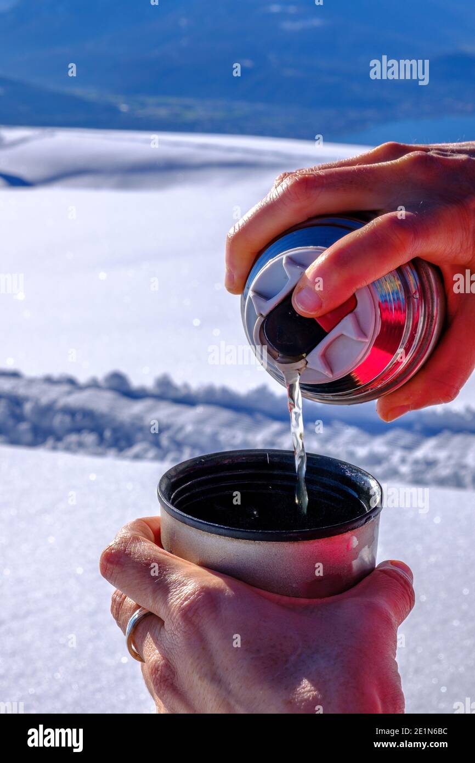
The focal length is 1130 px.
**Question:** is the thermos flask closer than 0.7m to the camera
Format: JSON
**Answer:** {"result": true}

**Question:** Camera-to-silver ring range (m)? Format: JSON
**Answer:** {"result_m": 0.420}

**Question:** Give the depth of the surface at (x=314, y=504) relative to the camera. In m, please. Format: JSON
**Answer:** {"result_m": 0.448}

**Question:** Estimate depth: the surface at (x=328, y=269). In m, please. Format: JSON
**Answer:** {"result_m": 0.383}

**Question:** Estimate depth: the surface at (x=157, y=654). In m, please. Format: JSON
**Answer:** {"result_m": 0.404}

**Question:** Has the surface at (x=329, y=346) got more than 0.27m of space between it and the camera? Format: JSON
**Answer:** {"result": true}

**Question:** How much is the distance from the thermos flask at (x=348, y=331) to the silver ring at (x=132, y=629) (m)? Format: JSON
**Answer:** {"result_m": 0.136}

